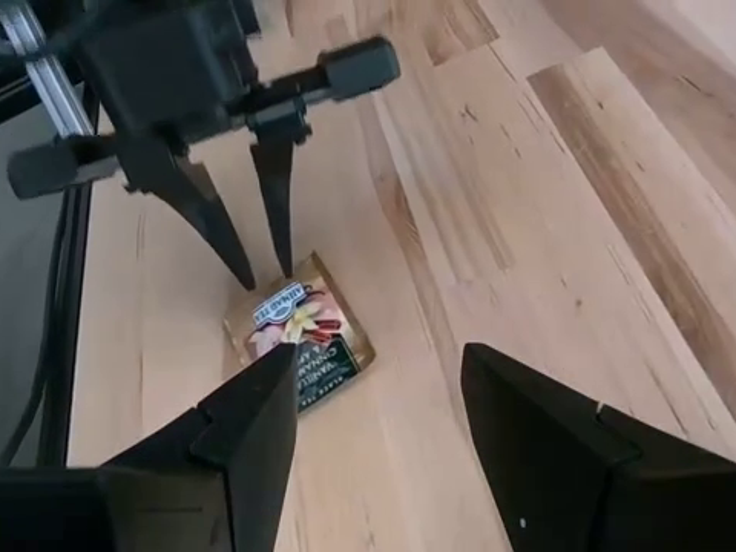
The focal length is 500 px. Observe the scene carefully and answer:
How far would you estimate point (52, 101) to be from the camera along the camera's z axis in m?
0.393

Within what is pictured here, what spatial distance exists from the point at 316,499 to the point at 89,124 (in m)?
0.365

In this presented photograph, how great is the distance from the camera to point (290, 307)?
0.863 feet

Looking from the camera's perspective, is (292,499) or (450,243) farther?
(450,243)

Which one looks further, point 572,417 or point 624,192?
point 624,192

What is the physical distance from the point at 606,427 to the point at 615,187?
0.208 m

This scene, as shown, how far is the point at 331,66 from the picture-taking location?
21.4 cm

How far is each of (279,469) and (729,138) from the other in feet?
0.856

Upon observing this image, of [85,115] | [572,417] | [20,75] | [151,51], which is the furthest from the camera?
[20,75]

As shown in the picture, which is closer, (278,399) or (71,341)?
(278,399)

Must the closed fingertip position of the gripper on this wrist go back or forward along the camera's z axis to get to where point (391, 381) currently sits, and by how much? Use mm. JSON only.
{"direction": "forward", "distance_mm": 125}

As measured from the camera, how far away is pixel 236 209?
31.6cm

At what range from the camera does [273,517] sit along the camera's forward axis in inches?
3.22

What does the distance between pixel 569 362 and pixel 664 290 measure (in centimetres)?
5.1

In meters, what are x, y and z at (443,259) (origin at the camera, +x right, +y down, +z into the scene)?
(0.038, -0.008, 0.256)

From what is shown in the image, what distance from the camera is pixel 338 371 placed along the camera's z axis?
239mm

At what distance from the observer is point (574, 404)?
7.6 centimetres

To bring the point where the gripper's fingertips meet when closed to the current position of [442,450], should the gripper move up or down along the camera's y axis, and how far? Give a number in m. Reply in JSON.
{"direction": "down", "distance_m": 0.056}

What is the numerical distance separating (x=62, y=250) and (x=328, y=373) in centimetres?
24.2

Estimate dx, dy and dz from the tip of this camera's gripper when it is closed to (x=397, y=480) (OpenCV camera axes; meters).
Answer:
(0.008, 0.070, 0.105)

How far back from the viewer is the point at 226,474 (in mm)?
57

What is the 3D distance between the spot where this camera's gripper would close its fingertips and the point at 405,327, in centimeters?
13.5

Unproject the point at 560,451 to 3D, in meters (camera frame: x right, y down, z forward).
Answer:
(0.026, 0.024, 0.069)

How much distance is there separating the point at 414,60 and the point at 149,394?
10.47 inches

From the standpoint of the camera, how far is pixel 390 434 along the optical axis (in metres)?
0.224

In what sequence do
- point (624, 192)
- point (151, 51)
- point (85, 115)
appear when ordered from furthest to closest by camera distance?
point (85, 115)
point (624, 192)
point (151, 51)

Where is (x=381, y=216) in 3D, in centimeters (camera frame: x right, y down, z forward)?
(0.7, -3.3, 28.0)
